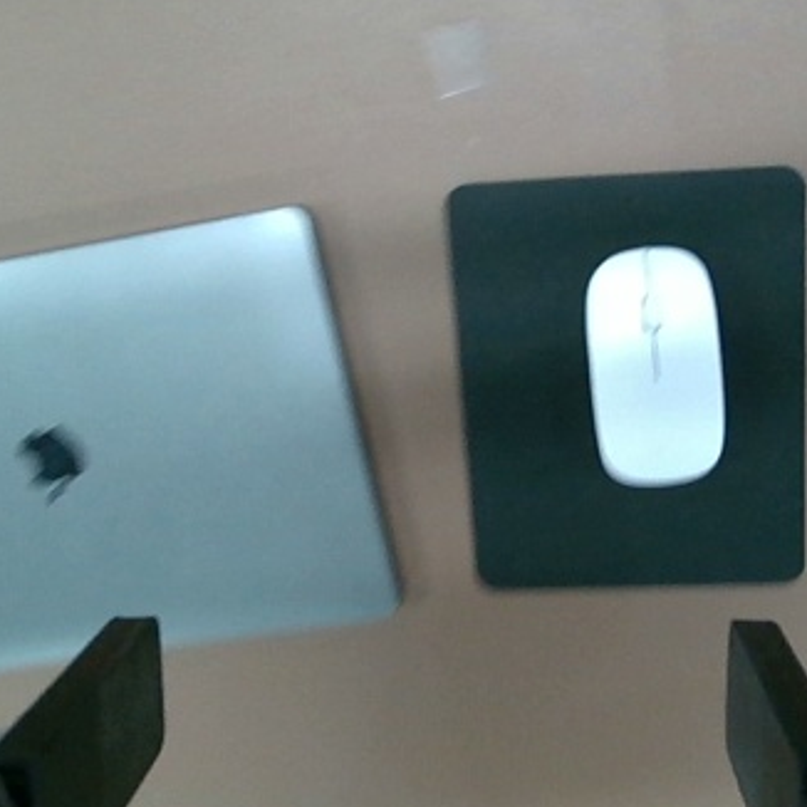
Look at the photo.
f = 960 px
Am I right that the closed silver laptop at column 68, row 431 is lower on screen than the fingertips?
No.

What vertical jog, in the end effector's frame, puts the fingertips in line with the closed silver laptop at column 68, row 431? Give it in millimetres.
The up/down move of the end effector in its own frame that lines it up with the closed silver laptop at column 68, row 431 is 39 mm down.

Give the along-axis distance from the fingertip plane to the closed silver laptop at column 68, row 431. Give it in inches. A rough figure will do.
About 12 in, forward only.

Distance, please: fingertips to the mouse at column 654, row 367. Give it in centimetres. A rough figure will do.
It measures 30 cm.

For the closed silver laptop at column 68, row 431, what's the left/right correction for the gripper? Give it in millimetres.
Roughly 206 mm left for the closed silver laptop at column 68, row 431.

